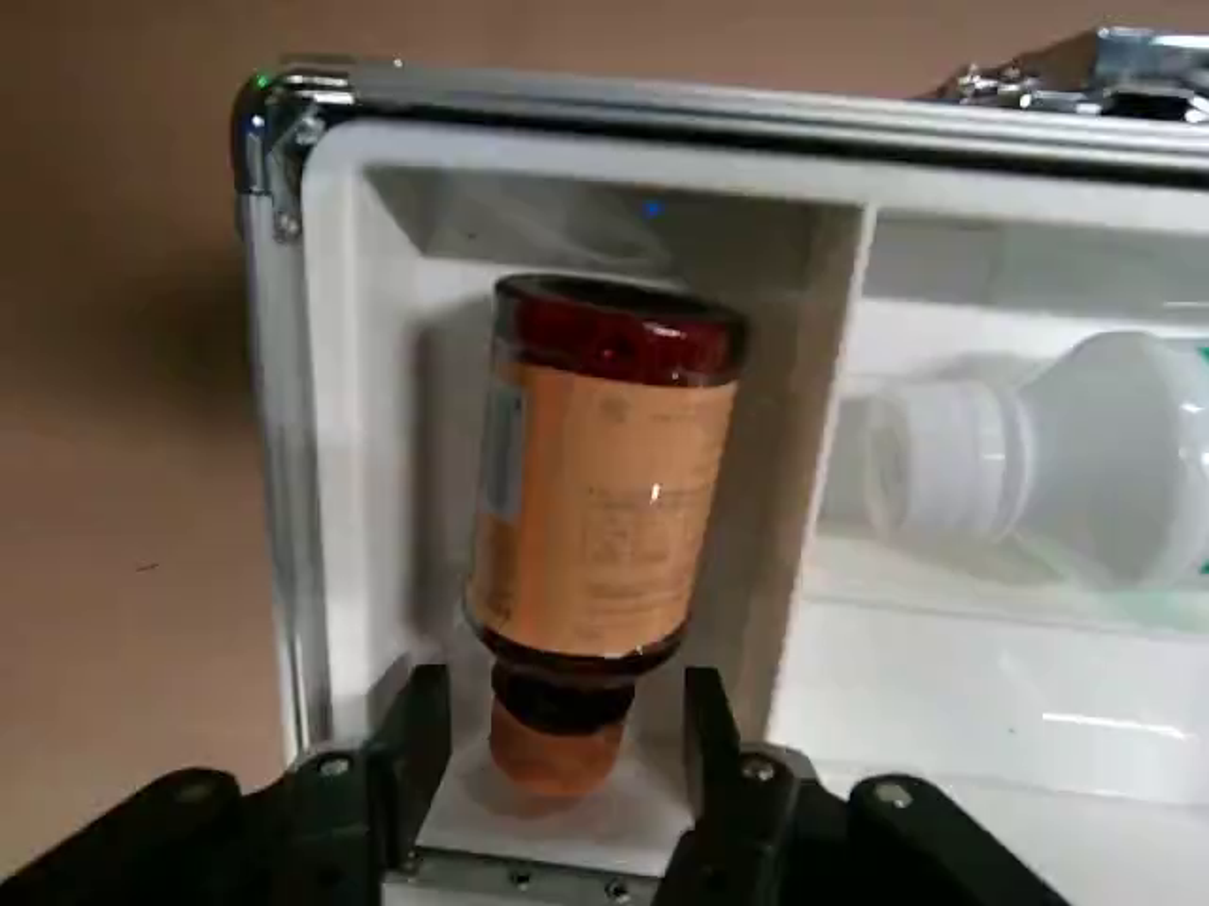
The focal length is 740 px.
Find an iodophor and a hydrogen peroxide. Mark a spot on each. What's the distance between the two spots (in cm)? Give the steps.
Iodophor: at (595, 512), depth ≈ 11.8 cm
Hydrogen peroxide: at (1058, 474), depth ≈ 11.5 cm
Offset across the image ≈ 7.4 cm
Depth offset = 11.8 - 11.5 = 0.3 cm
Total distance = √(offset across the image² + depth offset²) = √(7.4² + 0.3²) = 7.4 cm
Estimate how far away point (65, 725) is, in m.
0.300
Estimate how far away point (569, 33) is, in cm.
20.2
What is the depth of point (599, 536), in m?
0.119
